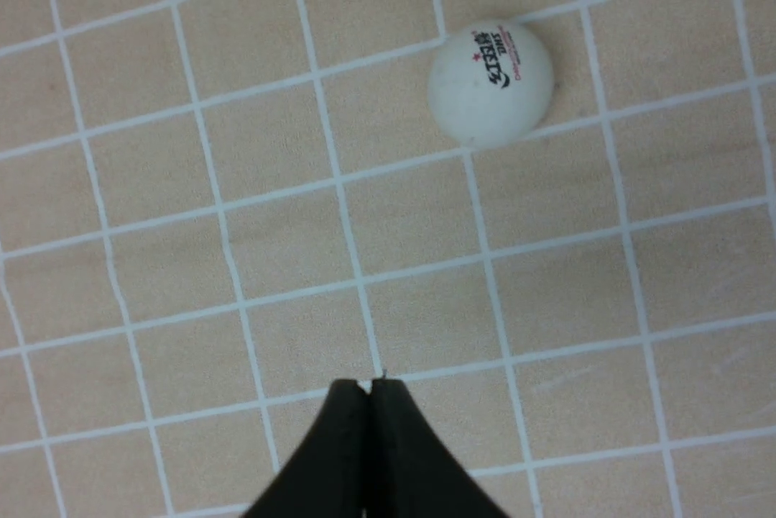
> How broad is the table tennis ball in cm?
3.9 centimetres
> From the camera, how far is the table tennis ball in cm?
19.4 centimetres
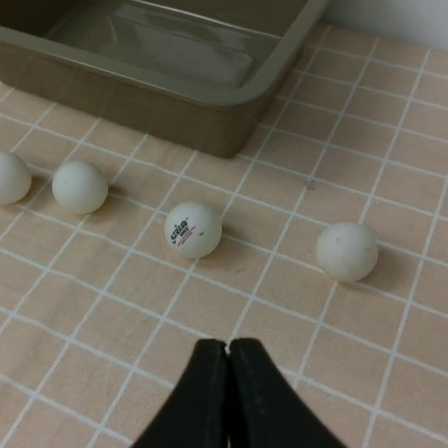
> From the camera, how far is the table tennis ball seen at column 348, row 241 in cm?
36.1 centimetres
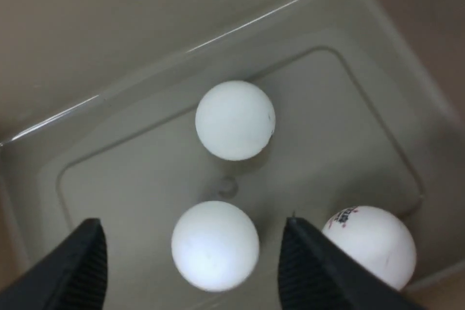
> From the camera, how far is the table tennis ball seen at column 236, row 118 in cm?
21.1 centimetres
